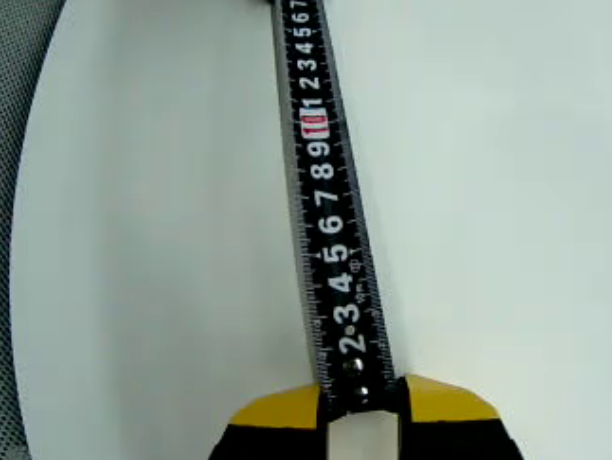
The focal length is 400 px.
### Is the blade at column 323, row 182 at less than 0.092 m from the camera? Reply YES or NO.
NO

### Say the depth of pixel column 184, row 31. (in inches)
7.5

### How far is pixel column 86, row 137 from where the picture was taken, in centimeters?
18.4

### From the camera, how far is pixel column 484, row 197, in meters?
0.137

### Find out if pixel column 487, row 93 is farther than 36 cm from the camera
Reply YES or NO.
NO

